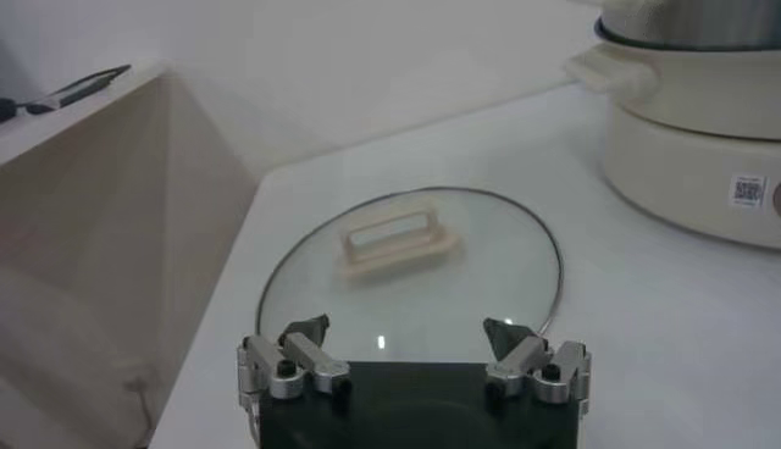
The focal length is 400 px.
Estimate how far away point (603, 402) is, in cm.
24.4
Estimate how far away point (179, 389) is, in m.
0.334
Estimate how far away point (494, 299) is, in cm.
32.6
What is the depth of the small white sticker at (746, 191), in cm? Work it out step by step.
True span ~ 2.3 cm
Endpoints: (745, 206), (749, 174)
Span in the image = sqrt((749 - 745)**2 + (206 - 174)**2) = 32 px
Depth = focal length * true span / span in the image = 400 * 2.3 / 32 = 28.7 cm
